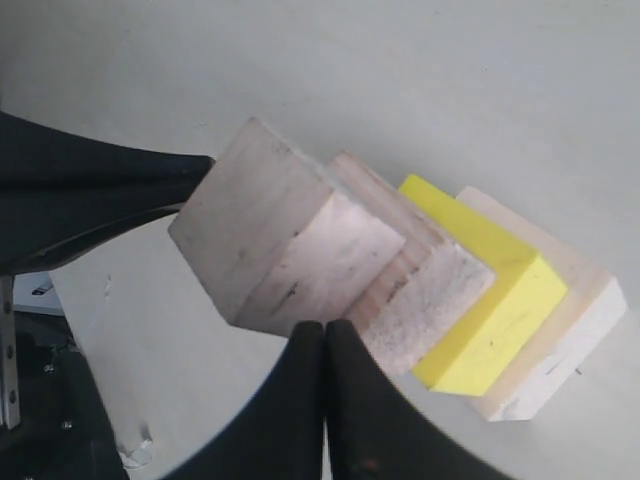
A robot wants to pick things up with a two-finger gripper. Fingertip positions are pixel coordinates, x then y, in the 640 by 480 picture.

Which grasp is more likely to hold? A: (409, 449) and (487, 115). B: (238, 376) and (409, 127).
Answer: B

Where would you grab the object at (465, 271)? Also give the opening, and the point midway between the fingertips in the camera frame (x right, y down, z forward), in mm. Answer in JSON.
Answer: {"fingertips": [[265, 359], [378, 151]], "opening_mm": 66, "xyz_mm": [1, 10, 138]}

